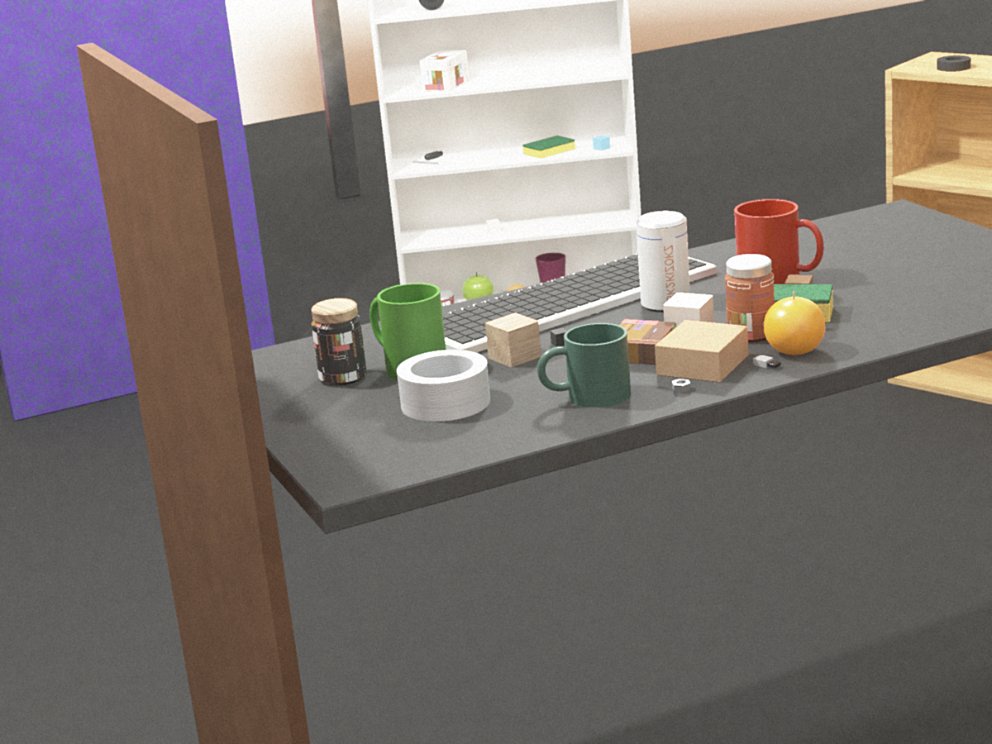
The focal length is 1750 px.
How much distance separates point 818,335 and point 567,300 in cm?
38.4

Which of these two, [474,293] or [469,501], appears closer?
[469,501]

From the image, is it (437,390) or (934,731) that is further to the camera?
(934,731)

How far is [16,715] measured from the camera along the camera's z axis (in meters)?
2.78

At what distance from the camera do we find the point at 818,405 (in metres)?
3.66

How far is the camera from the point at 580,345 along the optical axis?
2.02 m

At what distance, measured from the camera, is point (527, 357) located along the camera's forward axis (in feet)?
7.22

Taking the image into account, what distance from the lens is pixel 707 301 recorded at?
221.1 centimetres

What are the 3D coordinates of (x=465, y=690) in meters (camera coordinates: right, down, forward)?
(-0.047, 0.497, 2.733)

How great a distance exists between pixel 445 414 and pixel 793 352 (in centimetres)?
43.3

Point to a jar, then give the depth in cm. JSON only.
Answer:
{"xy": [749, 293], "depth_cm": 216.5}

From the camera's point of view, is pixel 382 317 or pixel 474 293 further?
pixel 474 293

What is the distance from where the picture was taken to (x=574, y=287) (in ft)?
7.89

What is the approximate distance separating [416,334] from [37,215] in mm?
1959

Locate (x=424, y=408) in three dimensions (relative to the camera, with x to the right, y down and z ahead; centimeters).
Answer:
(-8.4, 4.3, 204.5)

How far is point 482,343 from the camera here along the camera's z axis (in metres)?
2.25

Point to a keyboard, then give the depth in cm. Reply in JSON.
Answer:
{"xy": [556, 301], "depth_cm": 235.6}

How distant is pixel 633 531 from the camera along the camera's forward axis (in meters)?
3.19

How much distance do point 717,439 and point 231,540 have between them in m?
1.75
